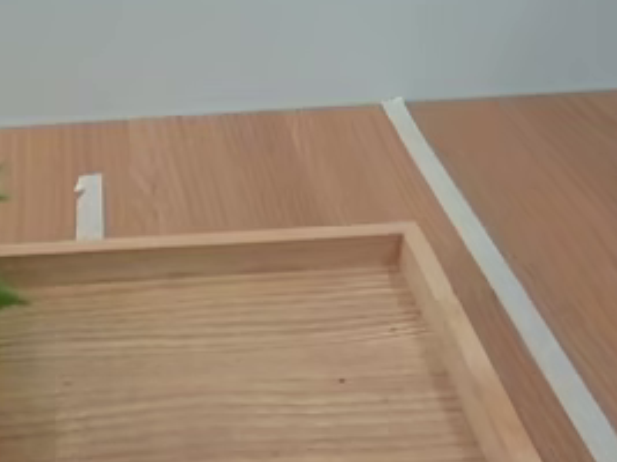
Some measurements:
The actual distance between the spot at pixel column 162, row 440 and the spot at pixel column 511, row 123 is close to 28.7 centimetres.
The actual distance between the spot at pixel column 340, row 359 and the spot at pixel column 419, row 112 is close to 21.9 centimetres.
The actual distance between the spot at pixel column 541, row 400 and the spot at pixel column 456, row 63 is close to 23.6 centimetres.
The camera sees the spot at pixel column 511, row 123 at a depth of 48.9 centimetres.
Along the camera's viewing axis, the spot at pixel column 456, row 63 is 50.1 centimetres out.
